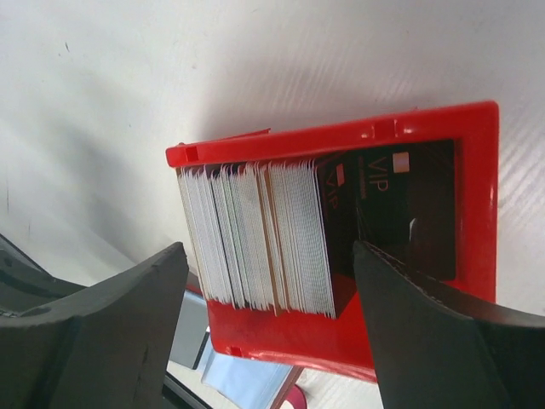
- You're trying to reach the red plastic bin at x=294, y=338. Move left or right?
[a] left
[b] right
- b
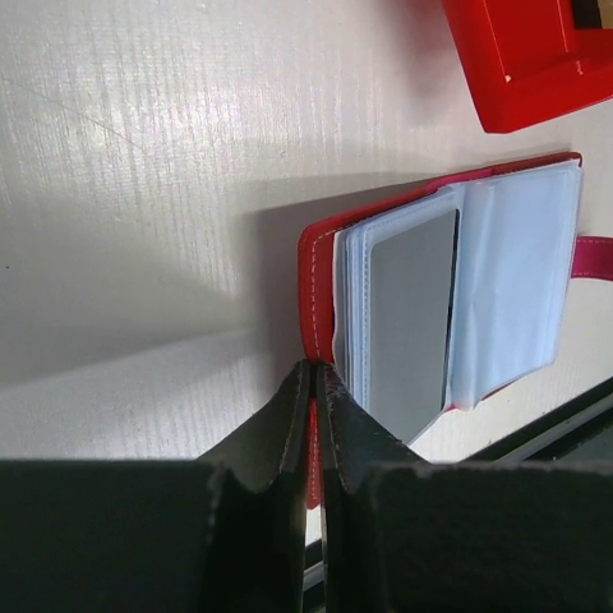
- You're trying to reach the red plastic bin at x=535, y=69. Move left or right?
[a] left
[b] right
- b
